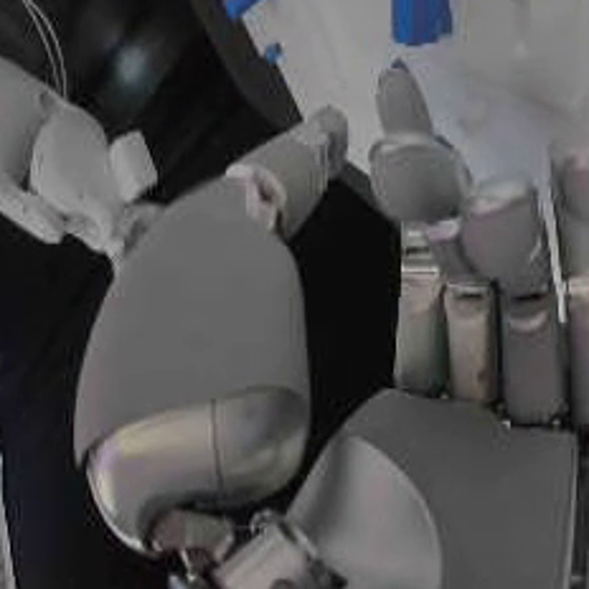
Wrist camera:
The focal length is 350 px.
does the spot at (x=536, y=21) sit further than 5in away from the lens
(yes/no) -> no
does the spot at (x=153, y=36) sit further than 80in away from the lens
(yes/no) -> no
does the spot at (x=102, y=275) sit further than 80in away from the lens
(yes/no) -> no
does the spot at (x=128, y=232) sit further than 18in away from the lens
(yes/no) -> no
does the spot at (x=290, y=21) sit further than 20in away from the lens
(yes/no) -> no
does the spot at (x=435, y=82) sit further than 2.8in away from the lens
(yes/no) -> yes
